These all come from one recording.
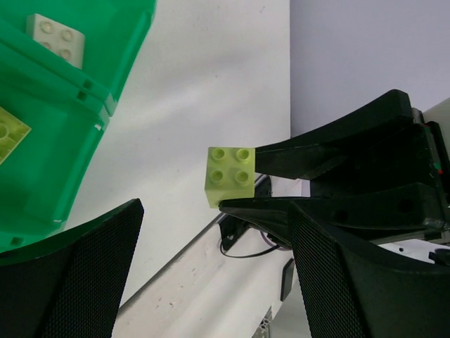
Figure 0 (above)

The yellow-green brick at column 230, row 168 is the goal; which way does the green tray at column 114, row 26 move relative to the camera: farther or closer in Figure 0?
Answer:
closer
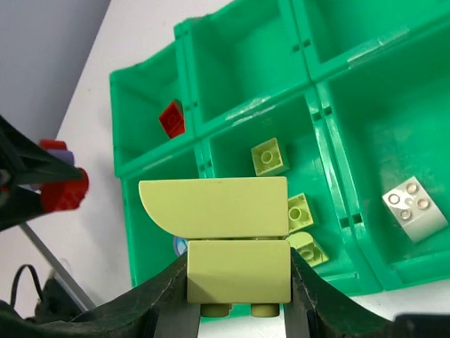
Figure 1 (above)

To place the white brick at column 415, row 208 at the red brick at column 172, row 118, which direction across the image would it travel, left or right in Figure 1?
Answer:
left
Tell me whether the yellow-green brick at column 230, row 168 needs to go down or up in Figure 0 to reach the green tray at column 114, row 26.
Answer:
up
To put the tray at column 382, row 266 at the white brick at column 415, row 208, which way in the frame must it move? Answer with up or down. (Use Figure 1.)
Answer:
up
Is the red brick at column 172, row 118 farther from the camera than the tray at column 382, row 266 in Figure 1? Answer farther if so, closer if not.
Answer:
farther
